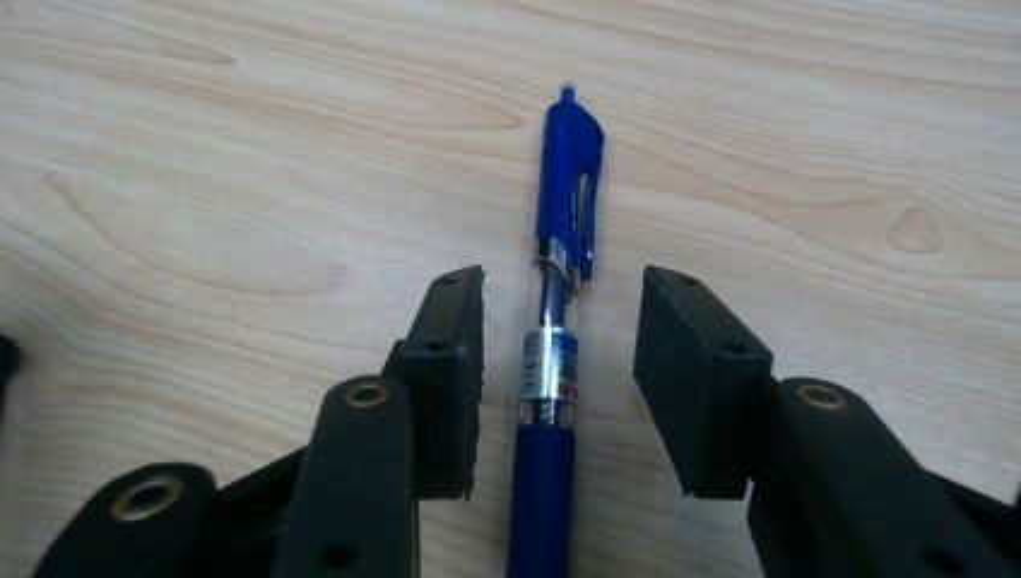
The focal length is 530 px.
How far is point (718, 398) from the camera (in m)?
0.072
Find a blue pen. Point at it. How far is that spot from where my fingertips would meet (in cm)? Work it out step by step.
Where the fingertips would meet: pixel (551, 319), depth ~ 11.2 cm
Blue pen: pixel (571, 136), depth ~ 13.5 cm
Ahead = object depth - fingertip depth = 13.5 - 11.2 = 2.3 cm
Right of the fingertips ~ 0.7 cm
Down from the fingertips ~ -4.6 cm
Distance = sqrt(ahead**2 + right**2 + down**2) = sqrt(2.3**2 + 0.7**2 + (-4.6)**2) = 5.2 cm
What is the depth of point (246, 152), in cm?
15.0
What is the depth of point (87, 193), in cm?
14.6
